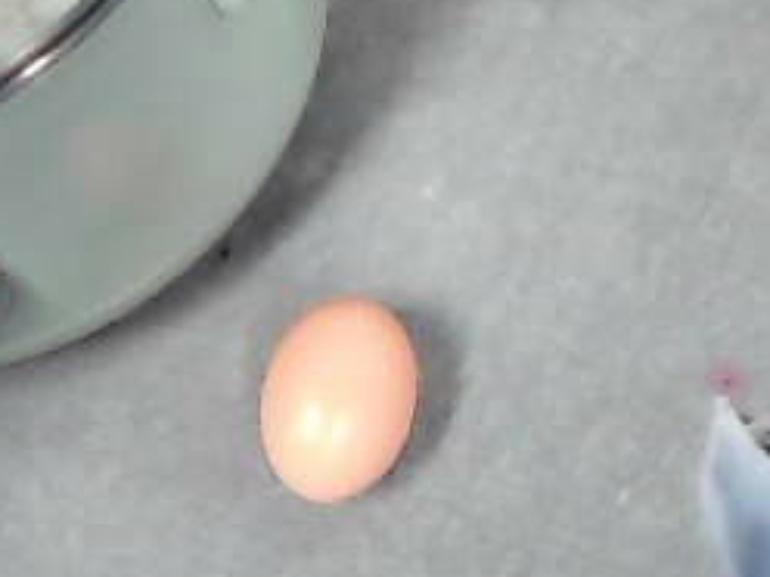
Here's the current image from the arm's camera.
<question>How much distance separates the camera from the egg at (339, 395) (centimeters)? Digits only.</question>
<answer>38.0</answer>
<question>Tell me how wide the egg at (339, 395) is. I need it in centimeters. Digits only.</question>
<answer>4.2</answer>
